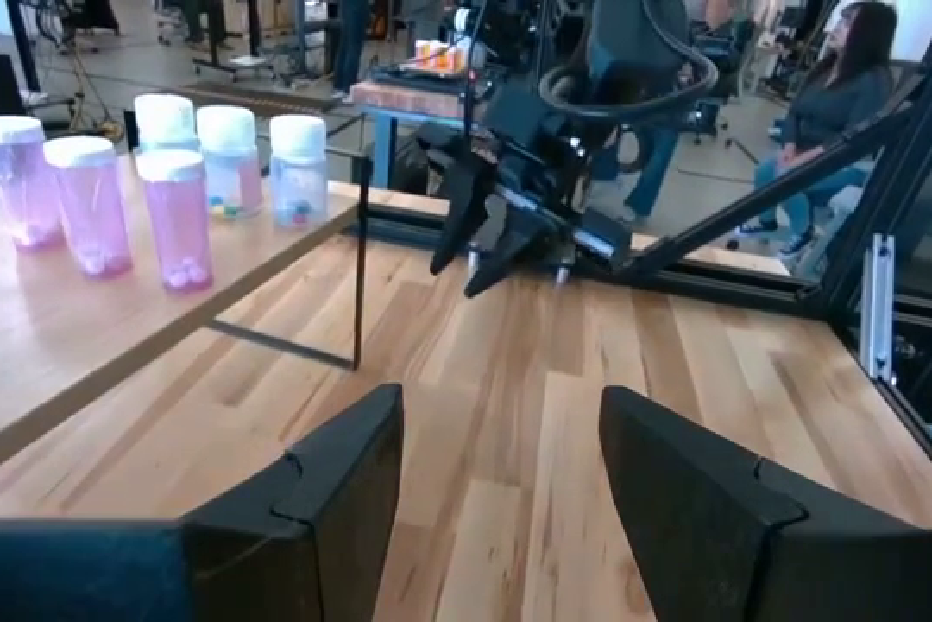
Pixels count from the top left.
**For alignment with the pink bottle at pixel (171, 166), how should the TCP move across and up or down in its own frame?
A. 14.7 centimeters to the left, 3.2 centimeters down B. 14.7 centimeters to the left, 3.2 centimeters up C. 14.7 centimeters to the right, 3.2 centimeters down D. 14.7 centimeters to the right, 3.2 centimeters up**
B.

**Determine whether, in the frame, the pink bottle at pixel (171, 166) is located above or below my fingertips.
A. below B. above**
B.

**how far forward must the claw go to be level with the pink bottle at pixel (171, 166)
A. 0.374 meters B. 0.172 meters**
B.

